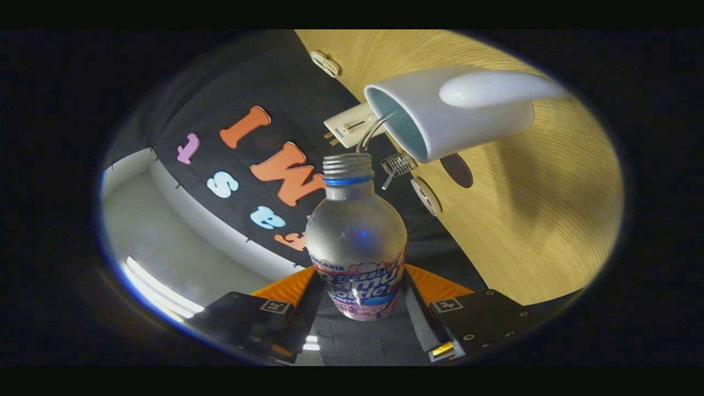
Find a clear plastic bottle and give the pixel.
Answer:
(356, 236)

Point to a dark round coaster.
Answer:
(458, 169)

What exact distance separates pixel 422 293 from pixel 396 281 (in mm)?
27

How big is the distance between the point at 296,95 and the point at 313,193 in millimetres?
608

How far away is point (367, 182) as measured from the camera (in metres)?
0.101

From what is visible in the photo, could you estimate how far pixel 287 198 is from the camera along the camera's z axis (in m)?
0.999

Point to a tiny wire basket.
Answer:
(396, 163)

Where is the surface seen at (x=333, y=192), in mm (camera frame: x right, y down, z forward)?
(-13, -9, 100)

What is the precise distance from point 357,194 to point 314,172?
85.9 cm

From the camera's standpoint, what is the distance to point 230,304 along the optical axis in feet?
0.205

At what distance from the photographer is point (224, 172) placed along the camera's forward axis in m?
0.798

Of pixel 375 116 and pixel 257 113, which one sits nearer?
pixel 375 116

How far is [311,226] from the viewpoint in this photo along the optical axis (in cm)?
10.5

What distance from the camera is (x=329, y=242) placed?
0.096m

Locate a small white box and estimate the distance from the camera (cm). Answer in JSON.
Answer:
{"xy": [352, 125], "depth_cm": 44.0}

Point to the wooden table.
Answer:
[550, 220]

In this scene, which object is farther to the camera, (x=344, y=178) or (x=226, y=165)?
(x=226, y=165)

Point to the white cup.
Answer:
(457, 118)

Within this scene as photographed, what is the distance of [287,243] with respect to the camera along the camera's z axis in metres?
1.288

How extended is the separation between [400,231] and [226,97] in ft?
3.275

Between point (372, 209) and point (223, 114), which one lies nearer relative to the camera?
point (372, 209)

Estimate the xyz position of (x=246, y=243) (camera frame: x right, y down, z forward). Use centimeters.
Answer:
(-98.9, 39.3, 138.0)

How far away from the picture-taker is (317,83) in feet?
1.928
